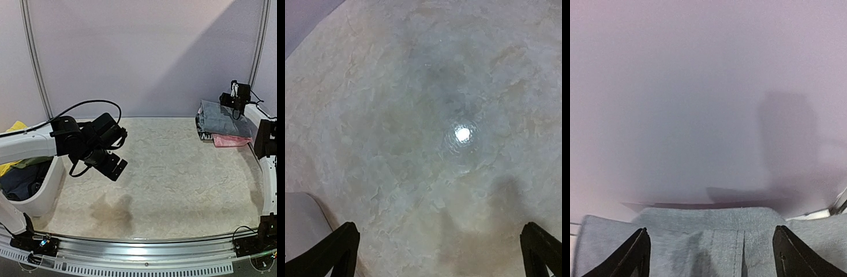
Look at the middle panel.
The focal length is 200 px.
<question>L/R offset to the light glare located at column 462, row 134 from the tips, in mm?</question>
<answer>Right: 32 mm</answer>
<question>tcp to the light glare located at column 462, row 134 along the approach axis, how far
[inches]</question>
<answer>7.3 in</answer>
